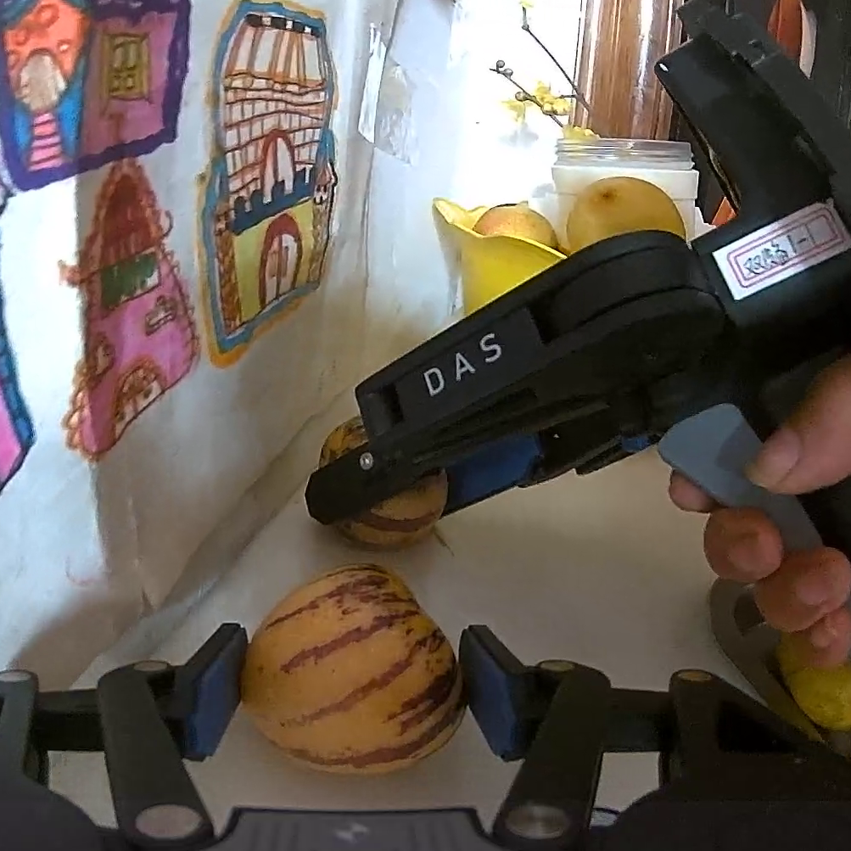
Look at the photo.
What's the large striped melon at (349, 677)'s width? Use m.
Around 0.044 meters across.

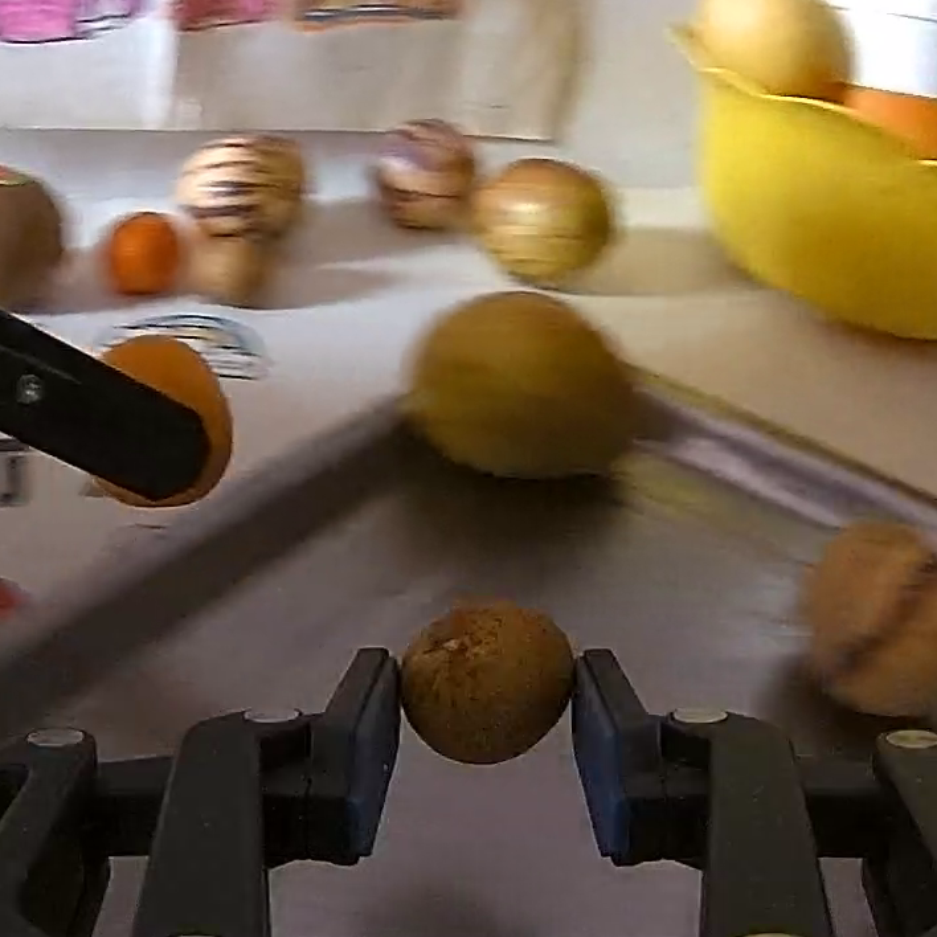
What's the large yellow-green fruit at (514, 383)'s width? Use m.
Around 0.063 meters across.

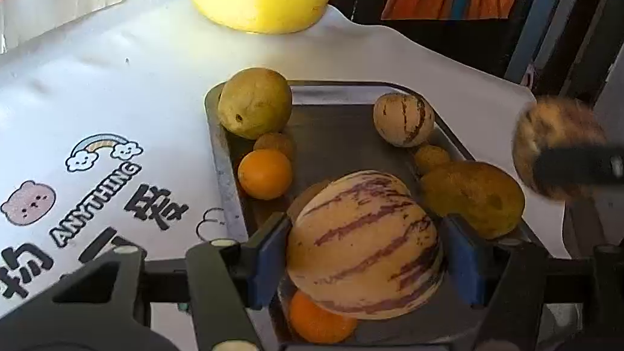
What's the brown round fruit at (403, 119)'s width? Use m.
Around 0.051 meters across.

